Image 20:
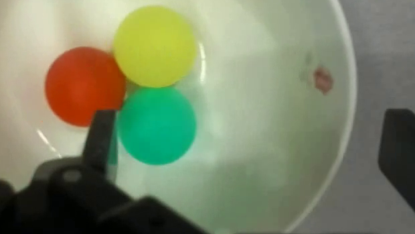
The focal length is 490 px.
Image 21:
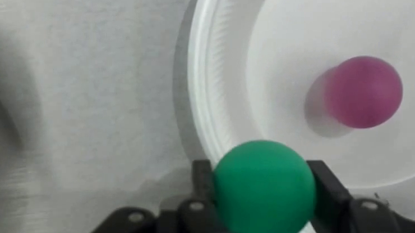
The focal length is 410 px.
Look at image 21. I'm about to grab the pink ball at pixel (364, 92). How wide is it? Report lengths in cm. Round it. around 4 cm
